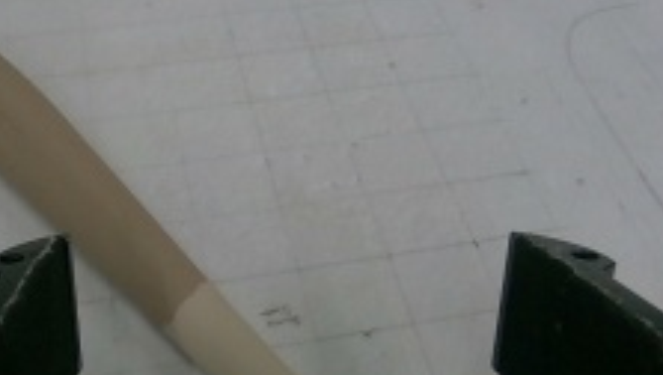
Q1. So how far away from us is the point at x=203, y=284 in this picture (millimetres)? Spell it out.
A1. one hundred fifty millimetres

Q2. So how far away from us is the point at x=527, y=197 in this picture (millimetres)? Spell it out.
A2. one hundred ninety millimetres

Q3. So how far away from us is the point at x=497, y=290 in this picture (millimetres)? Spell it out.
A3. one hundred seventy millimetres

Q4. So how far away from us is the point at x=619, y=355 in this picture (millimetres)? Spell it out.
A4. eighty millimetres

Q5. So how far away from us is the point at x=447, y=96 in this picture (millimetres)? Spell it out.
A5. two hundred ten millimetres

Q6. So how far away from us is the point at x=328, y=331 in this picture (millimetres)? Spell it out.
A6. one hundred fifty-five millimetres

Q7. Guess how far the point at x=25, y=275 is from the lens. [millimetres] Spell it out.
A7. seventy-eight millimetres

